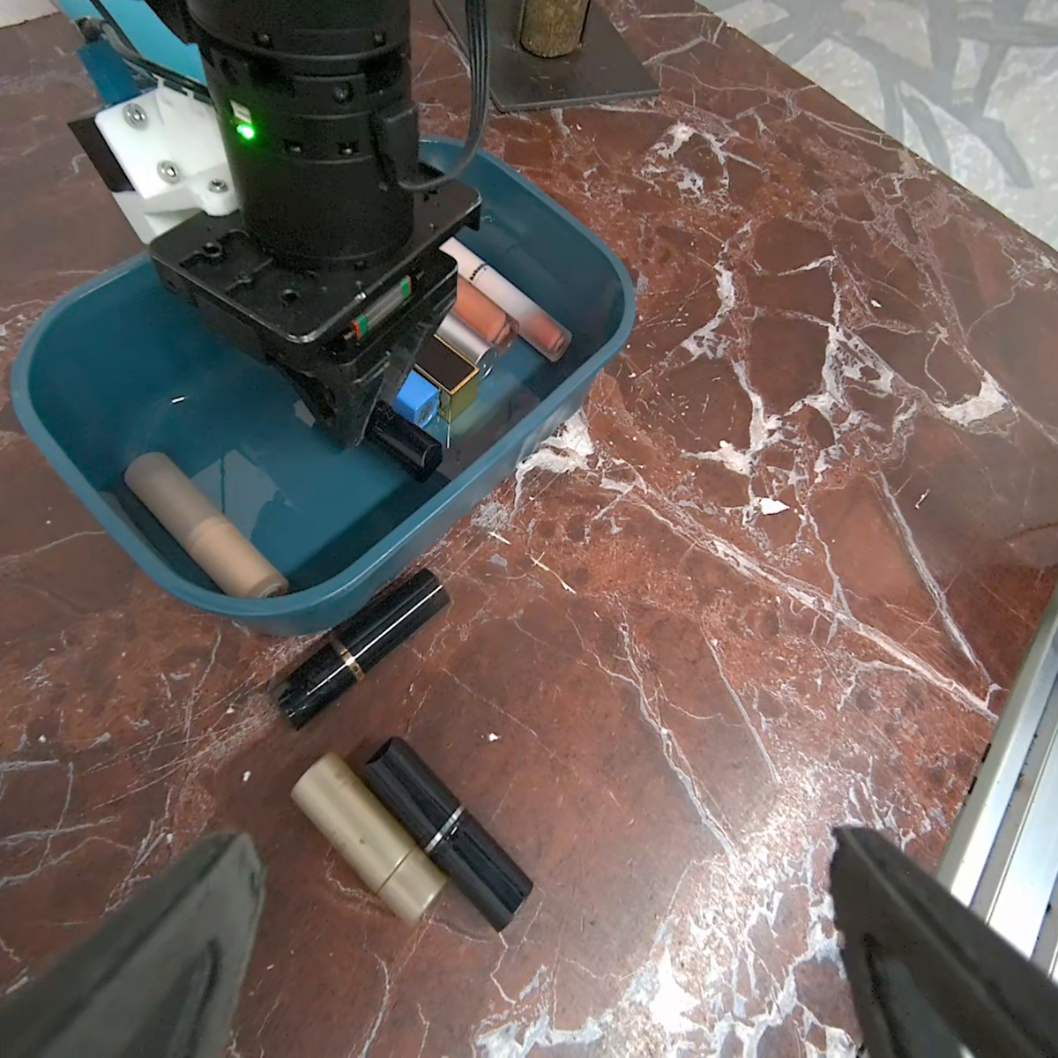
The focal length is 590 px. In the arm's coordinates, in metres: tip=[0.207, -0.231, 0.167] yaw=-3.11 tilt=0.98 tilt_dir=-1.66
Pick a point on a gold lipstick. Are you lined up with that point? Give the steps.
Gold lipstick: at (369, 847)
Where the gripper would land if lowered vertically: (472, 866)
Offset right in the image ~ -0.037 m
Offset up in the image ~ 0.005 m
Image right, in the arm's axes = (cos(yaw), sin(yaw)) = (cos(-3.11), sin(-3.11)) = (-1.000, -0.032)
Image up, in the arm's axes = (-sin(yaw), cos(yaw)) = (0.032, -1.000)
Move = offset right * image right + offset up * image up = -0.037 * (-1.000, -0.032) + 0.005 * (0.032, -1.000) = (0.037, -0.004) m
Goal = tip + move = (0.207, -0.231) + (0.037, -0.004) = (0.244, -0.235) m
Distance to move = sqrt(0.037**2 + (-0.004)**2) = 0.037 m
Lined up (within 0.02 m)? 0.037 >= 0.02, so no
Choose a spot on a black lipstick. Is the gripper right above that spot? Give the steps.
Black lipstick: at (407, 443)
Where the gripper would land if lowered vertically: (472, 866)
Offset right in the image ~ -0.040 m
Offset up in the image ~ 0.167 m
Image right, in the arm's axes = (cos(yaw), sin(yaw)) = (cos(-3.11), sin(-3.11)) = (-1.000, -0.032)
Image up, in the arm's axes = (-sin(yaw), cos(yaw)) = (0.032, -1.000)
Move = offset right * image right + offset up * image up = -0.040 * (-1.000, -0.032) + 0.167 * (0.032, -1.000) = (0.045, -0.166) m
Goal = tip + move = (0.207, -0.231) + (0.045, -0.166) = (0.252, -0.397) m
Distance to move = sqrt(0.045**2 + (-0.166)**2) = 0.172 m
Lined up (within 0.02 m)? 0.172 >= 0.02, so no
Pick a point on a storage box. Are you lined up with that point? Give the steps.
Storage box: at (81, 393)
Where the gripper would land if lowered vertically: (472, 866)
Offset right in the image ~ -0.173 m
Offset up in the image ~ 0.162 m
Image right, in the arm's axes = (cos(yaw), sin(yaw)) = (cos(-3.11), sin(-3.11)) = (-1.000, -0.032)
Image up, in the arm's axes = (-sin(yaw), cos(yaw)) = (0.032, -1.000)
Move = offset right * image right + offset up * image up = -0.173 * (-1.000, -0.032) + 0.162 * (0.032, -1.000) = (0.178, -0.156) m
Goal = tip + move = (0.207, -0.231) + (0.178, -0.156) = (0.385, -0.387) m
Distance to move = sqrt(0.178**2 + (-0.156)**2) = 0.237 m
Lined up (within 0.02 m)? 0.237 >= 0.02, so no
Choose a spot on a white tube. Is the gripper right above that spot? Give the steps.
White tube: at (475, 267)
Where the gripper would land if lowered vertically: (472, 866)
Offset right in the image ~ -0.014 m
Offset up in the image ~ 0.284 m
Image right, in the arm's axes = (cos(yaw), sin(yaw)) = (cos(-3.11), sin(-3.11)) = (-1.000, -0.032)
Image up, in the arm's axes = (-sin(yaw), cos(yaw)) = (0.032, -1.000)
Move = offset right * image right + offset up * image up = -0.014 * (-1.000, -0.032) + 0.284 * (0.032, -1.000) = (0.023, -0.284) m
Goal = tip + move = (0.207, -0.231) + (0.023, -0.284) = (0.230, -0.515) m
Distance to move = sqrt(0.023**2 + (-0.284)**2) = 0.285 m
Lined up (within 0.02 m)? 0.285 >= 0.02, so no
